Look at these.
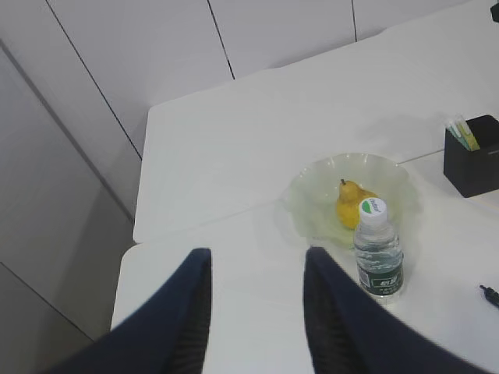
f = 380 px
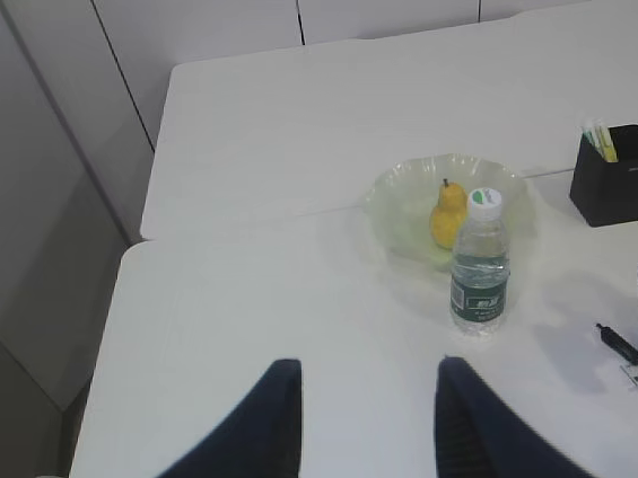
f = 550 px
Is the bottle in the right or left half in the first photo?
right
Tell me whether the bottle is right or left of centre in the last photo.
right
